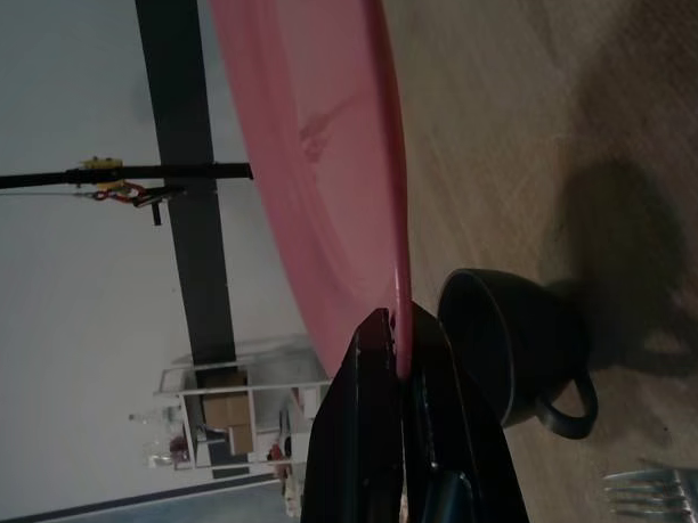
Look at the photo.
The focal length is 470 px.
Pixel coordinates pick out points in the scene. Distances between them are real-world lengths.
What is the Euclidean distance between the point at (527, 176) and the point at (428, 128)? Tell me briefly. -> The distance is about 180 millimetres.
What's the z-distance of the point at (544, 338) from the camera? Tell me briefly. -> I'd estimate 230 millimetres.
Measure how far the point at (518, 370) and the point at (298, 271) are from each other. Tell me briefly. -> roughly 117 millimetres
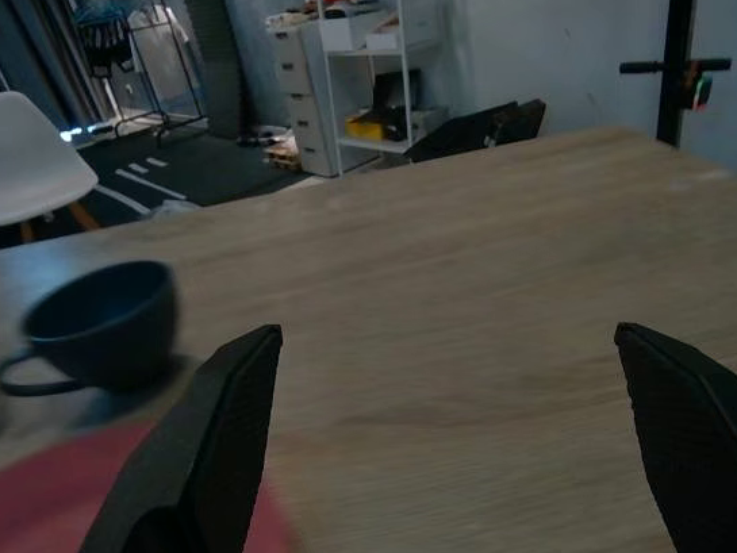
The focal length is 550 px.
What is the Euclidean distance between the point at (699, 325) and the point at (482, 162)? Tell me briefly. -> The distance is about 345 millimetres.
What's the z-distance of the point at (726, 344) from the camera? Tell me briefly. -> I'd estimate 280 millimetres.
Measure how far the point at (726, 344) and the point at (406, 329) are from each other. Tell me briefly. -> roughly 178 millimetres
